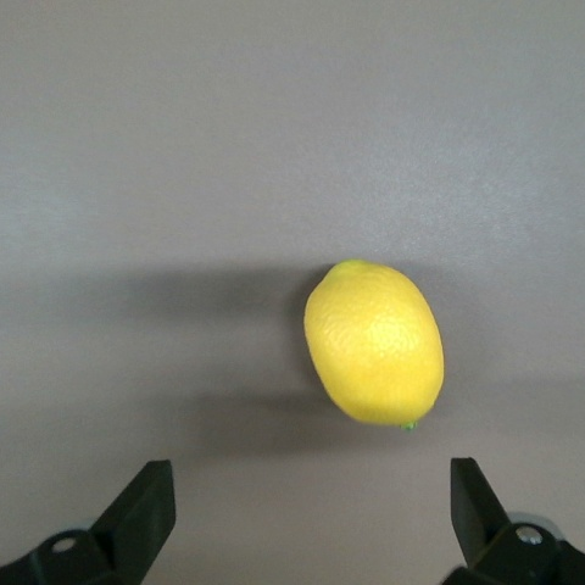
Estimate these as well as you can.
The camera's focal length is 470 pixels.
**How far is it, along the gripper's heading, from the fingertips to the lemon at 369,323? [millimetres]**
~54 mm

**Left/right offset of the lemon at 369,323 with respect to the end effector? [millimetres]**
23 mm right

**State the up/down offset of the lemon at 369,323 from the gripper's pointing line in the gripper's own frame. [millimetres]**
41 mm up

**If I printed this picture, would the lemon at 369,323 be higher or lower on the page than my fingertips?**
higher

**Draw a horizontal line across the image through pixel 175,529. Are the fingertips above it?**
yes

